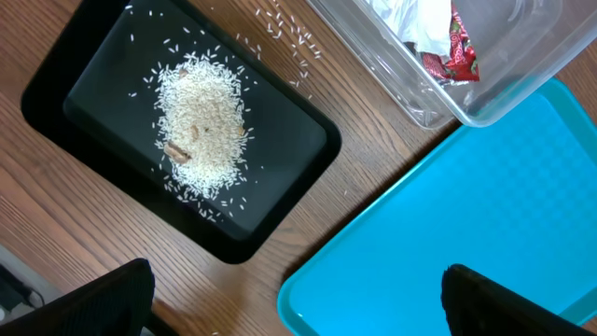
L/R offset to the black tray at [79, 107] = Left: 9.4in.
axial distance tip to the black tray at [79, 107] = 9.7in.
